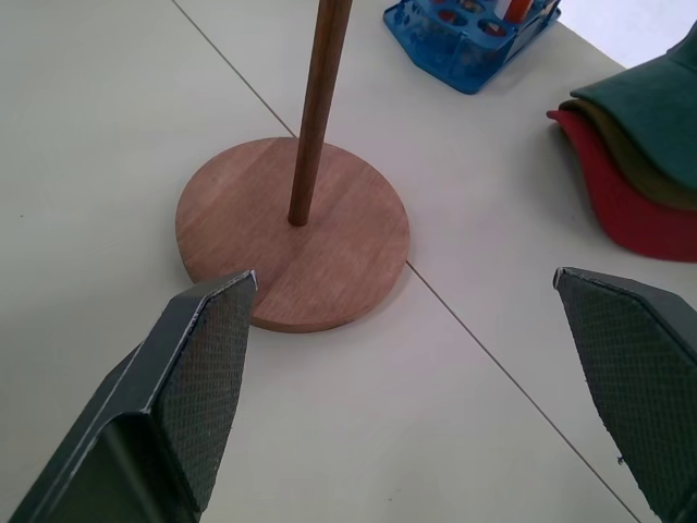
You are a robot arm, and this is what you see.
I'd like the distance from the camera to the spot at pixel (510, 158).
34.8 cm
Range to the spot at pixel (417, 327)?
24.6 cm
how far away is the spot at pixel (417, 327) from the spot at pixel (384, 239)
5.6 cm
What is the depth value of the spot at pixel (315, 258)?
24.4 cm
